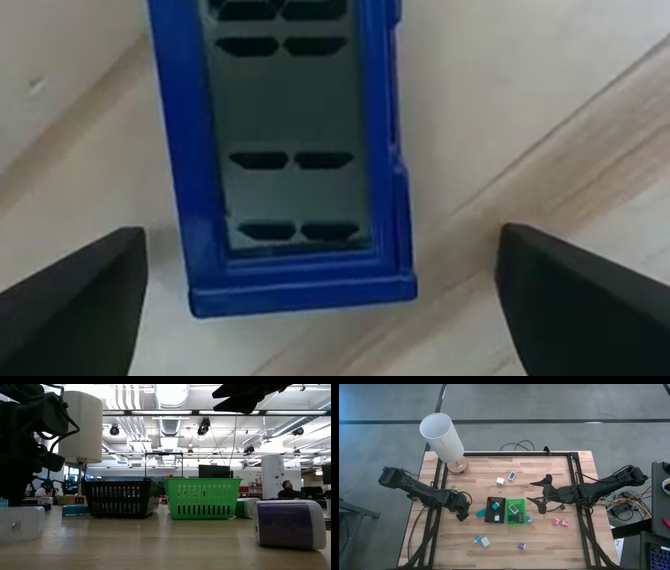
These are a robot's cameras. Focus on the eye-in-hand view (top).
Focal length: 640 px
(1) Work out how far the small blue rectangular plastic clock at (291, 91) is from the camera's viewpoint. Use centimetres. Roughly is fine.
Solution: 9 cm
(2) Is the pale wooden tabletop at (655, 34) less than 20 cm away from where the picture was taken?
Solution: Yep
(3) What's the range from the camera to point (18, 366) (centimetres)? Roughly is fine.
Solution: 6 cm
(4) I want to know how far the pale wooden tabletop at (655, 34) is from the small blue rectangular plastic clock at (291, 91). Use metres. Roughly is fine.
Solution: 0.06 m
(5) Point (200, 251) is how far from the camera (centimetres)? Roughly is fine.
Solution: 9 cm
